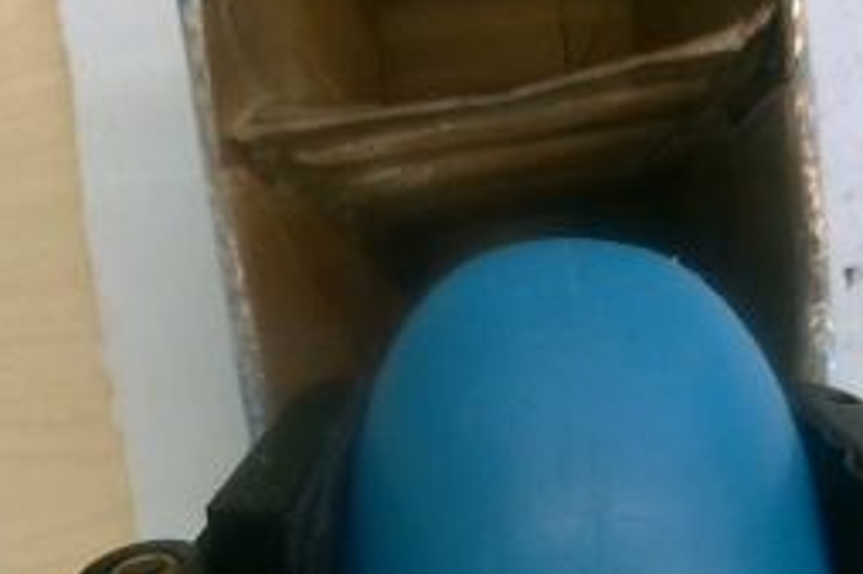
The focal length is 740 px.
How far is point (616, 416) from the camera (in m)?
0.076
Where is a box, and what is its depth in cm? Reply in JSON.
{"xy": [630, 140], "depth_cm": 18.3}
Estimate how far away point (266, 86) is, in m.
0.148
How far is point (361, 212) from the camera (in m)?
0.203
